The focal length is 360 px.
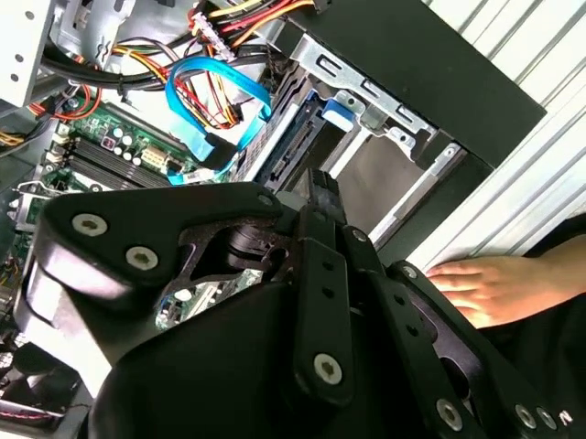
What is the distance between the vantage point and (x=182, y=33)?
0.984 feet

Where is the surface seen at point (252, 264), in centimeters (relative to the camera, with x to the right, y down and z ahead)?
(-1.2, 1.5, 11.2)

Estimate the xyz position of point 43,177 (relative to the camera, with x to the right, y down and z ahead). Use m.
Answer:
(-0.236, -0.038, 0.341)

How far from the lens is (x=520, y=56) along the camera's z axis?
0.326 metres

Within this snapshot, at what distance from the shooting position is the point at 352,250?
118mm

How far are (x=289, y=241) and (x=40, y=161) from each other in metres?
0.341

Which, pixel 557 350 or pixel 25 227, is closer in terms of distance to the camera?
pixel 25 227

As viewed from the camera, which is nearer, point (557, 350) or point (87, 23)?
point (87, 23)

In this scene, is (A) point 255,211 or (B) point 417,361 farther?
(A) point 255,211

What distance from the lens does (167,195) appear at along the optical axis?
9.2cm

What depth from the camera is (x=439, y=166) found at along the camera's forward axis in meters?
0.194

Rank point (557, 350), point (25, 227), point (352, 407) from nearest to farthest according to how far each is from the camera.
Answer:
1. point (352, 407)
2. point (25, 227)
3. point (557, 350)

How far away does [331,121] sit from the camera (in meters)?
0.184

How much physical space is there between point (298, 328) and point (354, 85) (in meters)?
0.132

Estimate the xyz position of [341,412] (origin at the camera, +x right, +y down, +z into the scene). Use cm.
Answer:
(0.9, 3.6, 6.6)

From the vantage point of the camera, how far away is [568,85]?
34.1 cm

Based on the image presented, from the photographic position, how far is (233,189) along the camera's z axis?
0.109 metres

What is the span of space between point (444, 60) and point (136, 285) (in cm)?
15.9

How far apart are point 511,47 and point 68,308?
1.277ft

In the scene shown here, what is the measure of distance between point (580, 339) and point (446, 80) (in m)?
0.519

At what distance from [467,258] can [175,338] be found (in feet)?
1.477

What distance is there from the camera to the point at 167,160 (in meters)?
0.337

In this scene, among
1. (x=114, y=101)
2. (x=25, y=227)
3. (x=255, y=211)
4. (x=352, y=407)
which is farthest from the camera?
(x=25, y=227)
